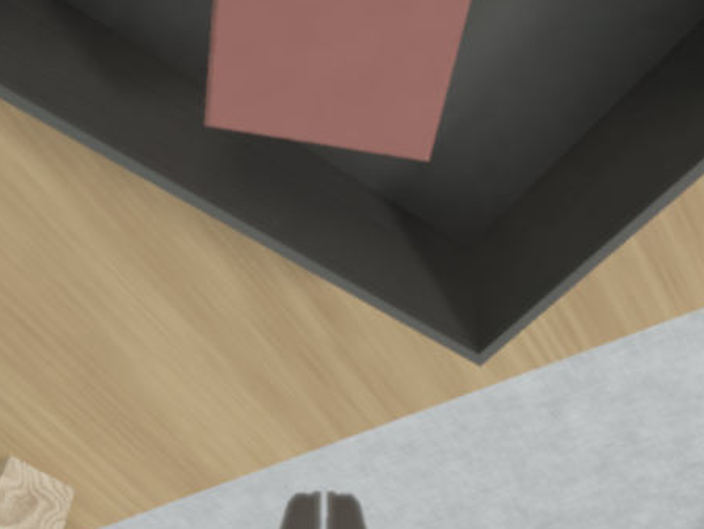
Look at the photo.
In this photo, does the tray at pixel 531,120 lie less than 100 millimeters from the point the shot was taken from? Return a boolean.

false

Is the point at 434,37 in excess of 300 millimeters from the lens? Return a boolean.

false

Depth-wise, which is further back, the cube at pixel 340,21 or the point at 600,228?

The point at 600,228 sits farther back.

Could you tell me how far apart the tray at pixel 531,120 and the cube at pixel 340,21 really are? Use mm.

About 87 millimeters apart.

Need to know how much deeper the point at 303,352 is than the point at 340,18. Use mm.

Roughly 134 millimeters farther from the camera.

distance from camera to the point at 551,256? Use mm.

I'd say 240 millimeters.

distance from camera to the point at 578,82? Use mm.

That's 247 millimeters.

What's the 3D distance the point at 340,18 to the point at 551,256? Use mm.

Around 91 millimeters, point to point.

